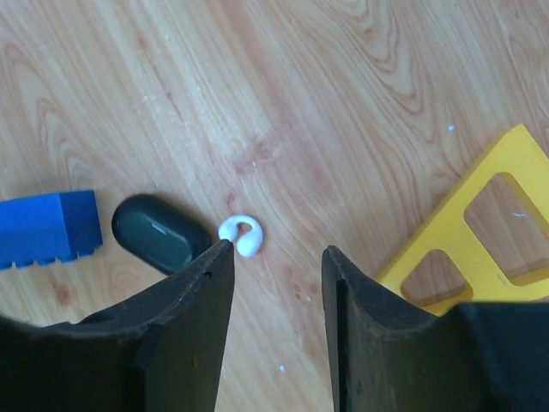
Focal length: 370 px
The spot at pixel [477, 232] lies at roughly 0.21 m from the camera.
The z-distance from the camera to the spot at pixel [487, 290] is 0.20 m.
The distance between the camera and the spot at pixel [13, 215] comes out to 0.23 m.
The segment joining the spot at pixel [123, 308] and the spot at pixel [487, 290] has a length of 0.19 m.
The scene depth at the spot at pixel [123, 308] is 0.08 m.
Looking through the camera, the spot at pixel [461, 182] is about 0.20 m away.
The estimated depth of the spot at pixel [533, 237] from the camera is 0.21 m.
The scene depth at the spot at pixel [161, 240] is 0.22 m.
